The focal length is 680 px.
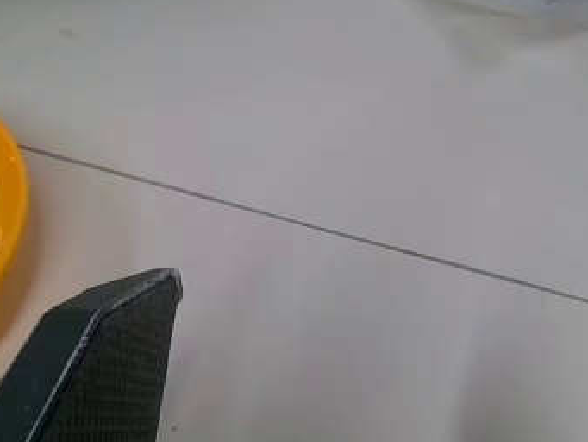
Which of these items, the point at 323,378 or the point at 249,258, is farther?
the point at 249,258

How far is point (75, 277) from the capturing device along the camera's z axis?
205 millimetres

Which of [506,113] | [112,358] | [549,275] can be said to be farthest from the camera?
[506,113]

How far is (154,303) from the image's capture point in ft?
0.304

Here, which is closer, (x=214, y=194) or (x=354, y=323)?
(x=354, y=323)

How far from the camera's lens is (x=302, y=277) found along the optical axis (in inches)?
8.45

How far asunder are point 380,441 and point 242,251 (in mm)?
83

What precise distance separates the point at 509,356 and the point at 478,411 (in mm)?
24

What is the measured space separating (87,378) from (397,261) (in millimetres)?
164

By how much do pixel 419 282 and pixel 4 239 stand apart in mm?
125

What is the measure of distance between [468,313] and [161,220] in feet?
0.345

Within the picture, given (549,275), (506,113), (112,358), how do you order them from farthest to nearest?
(506,113)
(549,275)
(112,358)

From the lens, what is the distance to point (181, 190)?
0.246 meters

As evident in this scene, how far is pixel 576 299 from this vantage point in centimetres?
21.1

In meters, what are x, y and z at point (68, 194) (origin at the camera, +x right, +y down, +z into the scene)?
(-0.078, -0.009, 0.239)

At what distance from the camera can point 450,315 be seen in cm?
20.3

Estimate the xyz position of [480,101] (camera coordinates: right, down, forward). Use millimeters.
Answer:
(88, -56, 321)

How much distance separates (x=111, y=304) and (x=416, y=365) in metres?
0.122

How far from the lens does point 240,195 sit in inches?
9.58

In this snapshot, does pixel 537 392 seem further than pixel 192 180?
No

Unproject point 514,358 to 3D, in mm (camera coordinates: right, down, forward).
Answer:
(62, 39, 189)

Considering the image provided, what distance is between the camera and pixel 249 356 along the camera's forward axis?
18.5 centimetres

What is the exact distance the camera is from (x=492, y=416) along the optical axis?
0.171m
